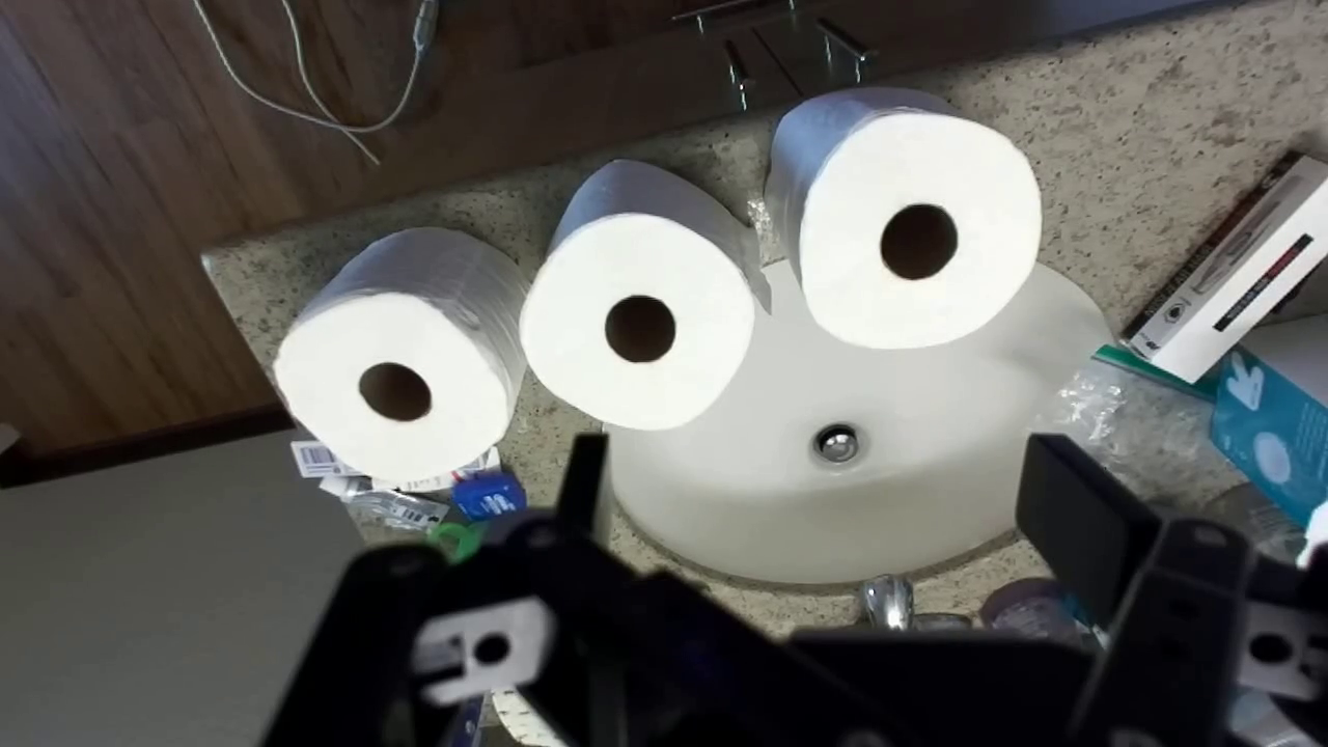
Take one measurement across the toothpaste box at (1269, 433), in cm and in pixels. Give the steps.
True size ~ 12.5 cm
Opposite edges: (1269, 326), (1269, 497)
Size in the image = 497 - 326 = 171 px
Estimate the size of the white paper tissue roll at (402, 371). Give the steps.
True size ~ 16.7 cm
Opposite edges: (329, 447), (511, 261)
Size in the image = sqrt((511 - 329)**2 + (447 - 261)**2) = 260 px
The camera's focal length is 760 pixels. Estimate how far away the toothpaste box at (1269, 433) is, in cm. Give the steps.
Depth = focal length * true size / size in the image = 760 * 12.5 / 171 = 55.6 cm
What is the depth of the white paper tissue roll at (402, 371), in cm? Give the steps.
Depth = focal length * true size / size in the image = 760 * 16.7 / 260 = 48.8 cm
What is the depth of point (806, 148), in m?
0.418
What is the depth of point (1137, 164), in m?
0.503
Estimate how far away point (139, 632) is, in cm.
111.2
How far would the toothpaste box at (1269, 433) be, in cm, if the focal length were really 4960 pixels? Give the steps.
Depth = focal length * true size / size in the image = 4960 * 12.5 / 171 = 362.6 cm
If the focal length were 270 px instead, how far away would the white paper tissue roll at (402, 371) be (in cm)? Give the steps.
Depth = focal length * true size / size in the image = 270 * 16.7 / 260 = 17.3 cm
